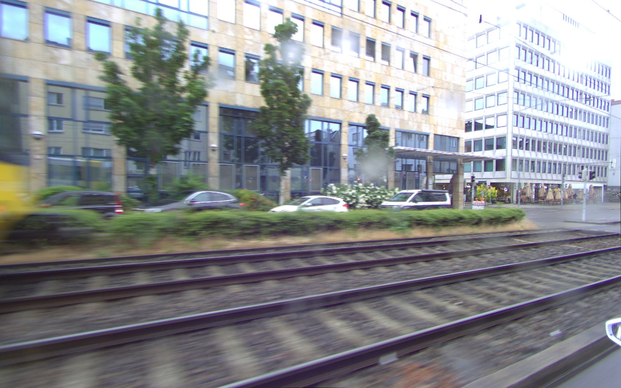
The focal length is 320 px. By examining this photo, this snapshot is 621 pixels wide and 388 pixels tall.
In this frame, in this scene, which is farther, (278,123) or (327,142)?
(327,142)

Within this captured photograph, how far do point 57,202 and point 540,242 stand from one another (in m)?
13.1

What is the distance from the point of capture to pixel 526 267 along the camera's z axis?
23.5 feet

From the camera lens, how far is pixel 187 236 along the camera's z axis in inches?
308

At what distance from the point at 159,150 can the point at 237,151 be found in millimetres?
6158

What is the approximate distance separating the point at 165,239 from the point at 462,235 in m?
9.49

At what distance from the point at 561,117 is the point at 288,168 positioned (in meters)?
59.4

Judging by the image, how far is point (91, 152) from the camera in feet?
53.3

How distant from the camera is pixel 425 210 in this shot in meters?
12.6

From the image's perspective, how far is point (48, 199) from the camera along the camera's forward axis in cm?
380

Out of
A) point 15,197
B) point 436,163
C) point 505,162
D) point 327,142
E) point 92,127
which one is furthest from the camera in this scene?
point 505,162

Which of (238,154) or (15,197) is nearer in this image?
(15,197)

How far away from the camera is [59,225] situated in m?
4.02

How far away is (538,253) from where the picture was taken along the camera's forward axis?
8.86 m

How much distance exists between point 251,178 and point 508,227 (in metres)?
14.6

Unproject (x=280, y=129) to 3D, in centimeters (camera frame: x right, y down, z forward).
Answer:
(-169, -342, 1685)

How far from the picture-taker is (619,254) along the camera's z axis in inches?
361

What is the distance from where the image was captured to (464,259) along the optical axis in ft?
25.4

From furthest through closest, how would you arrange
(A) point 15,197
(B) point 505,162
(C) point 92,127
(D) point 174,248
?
(B) point 505,162, (C) point 92,127, (D) point 174,248, (A) point 15,197

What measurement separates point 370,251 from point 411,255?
1306 millimetres

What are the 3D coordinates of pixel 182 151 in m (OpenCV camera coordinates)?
(-7.67, -2.52, 18.68)

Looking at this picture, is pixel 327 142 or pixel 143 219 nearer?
pixel 143 219

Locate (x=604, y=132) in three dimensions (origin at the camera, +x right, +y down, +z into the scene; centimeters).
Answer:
(6206, -1311, 6788)
